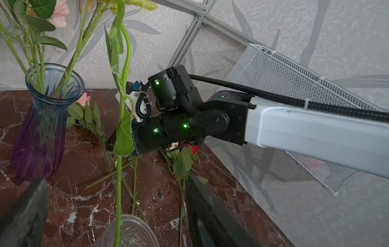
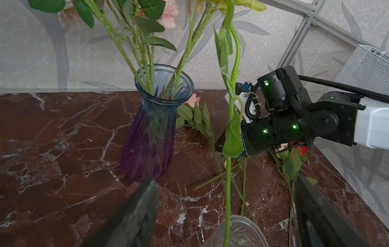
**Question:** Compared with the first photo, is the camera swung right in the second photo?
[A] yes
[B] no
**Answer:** [B]

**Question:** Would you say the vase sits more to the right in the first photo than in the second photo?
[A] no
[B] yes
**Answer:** [A]

